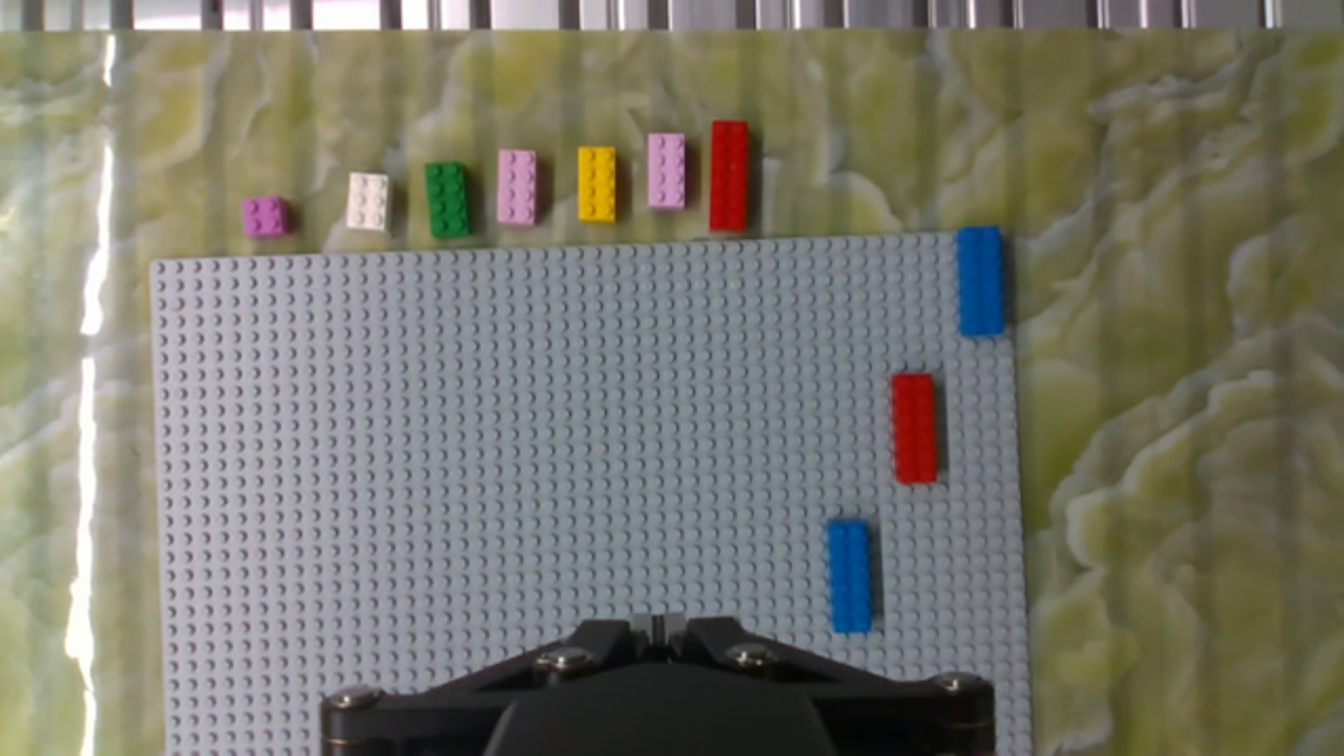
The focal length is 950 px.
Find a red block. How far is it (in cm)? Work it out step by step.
Location: (912, 427)
Opposite edges: (912, 374), (916, 481)
Apparent size = sqrt((916 - 912)^2 + (481 - 374)^2) = 107 px
Real size ≈ 4.6 cm
Depth = focal length * real size / apparent size = 950 * 4.6 / 107 = 40.8 cm
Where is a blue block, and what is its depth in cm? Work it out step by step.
Location: (849, 576)
Opposite edges: (848, 518), (854, 634)
Apparent size = sqrt((854 - 848)^2 + (634 - 518)^2) = 116 px
Real size ≈ 4.9 cm
Depth = focal length * real size / apparent size = 950 * 4.9 / 116 = 40.1 cm
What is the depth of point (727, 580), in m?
0.417
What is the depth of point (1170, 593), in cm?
42.5
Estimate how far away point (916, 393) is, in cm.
41.0
